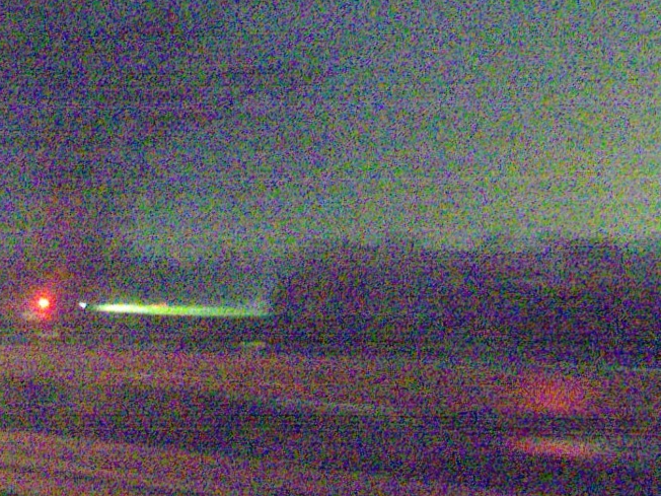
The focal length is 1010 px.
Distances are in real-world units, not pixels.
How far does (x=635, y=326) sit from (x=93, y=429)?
6001 cm

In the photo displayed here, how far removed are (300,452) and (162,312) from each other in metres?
13.8

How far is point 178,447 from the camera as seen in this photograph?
58.4 ft

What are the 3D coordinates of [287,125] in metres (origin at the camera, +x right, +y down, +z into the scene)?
(-0.77, -2.01, 17.26)

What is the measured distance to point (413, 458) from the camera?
692 inches

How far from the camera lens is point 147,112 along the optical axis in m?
21.2

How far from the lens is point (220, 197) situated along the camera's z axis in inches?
712

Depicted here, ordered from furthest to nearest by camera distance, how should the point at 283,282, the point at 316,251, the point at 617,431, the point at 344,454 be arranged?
the point at 316,251 → the point at 283,282 → the point at 344,454 → the point at 617,431

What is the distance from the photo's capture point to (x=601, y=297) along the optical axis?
85.2 metres

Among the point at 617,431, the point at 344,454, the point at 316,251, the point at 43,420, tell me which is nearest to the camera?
the point at 617,431

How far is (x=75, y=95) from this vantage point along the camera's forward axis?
2069 centimetres

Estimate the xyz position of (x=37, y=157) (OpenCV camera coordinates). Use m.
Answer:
(-5.28, -1.61, 17.72)

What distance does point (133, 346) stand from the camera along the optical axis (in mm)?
4604

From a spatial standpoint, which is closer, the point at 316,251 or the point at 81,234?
the point at 81,234

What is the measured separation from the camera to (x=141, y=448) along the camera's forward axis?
56.8ft

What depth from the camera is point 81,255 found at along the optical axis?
1825cm

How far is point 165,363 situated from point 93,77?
15025 millimetres

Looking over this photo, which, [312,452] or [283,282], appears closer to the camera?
[312,452]

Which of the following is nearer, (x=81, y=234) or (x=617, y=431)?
(x=617, y=431)

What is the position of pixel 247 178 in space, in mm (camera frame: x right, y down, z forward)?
(-1480, -1191, 17809)

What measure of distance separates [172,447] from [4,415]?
557 centimetres

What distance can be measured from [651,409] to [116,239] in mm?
15711

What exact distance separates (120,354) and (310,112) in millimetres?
12577
